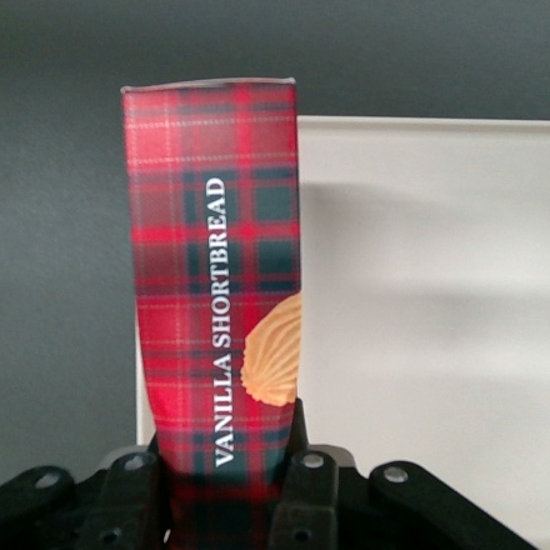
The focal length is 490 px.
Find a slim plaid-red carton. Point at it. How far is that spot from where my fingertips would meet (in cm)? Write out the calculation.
Where the fingertips would meet: at (231, 418), depth ≈ 16.3 cm
Slim plaid-red carton: at (209, 144), depth ≈ 11.1 cm
Ahead = object depth - fingertip depth = 11.1 - 16.3 = -5.2 cm
Right of the fingertips ≈ -0.1 cm
Down from the fingertips ≈ -7.9 cm
Distance = sqrt(ahead^2 + right^2 + down^2) = sqrt((-5.2)^2 + (-0.1)^2 + (-7.9)^2) = 9.5 cm
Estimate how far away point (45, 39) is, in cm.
29.0
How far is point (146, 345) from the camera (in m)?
0.117
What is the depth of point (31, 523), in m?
0.099
